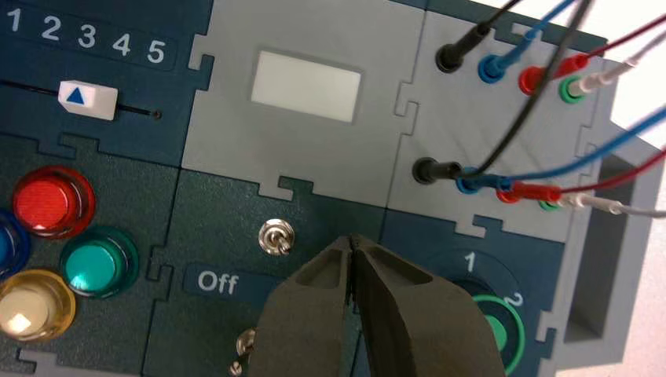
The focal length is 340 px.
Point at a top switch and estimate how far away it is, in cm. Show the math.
Pixel: (277, 236)
Edges: (274, 255), (278, 218)
Span in pixels = √((278 − 274)² + (255 − 218)²) = 37 px
Actual span ≈ 1.8 cm
Distance = focal length × actual span ÷ span in pixels = 340 × 1.8 ÷ 37 = 16.5 cm
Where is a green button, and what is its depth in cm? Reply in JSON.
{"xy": [97, 263], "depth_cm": 14.5}
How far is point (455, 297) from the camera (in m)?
0.081
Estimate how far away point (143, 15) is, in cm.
15.1
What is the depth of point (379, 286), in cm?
9.2
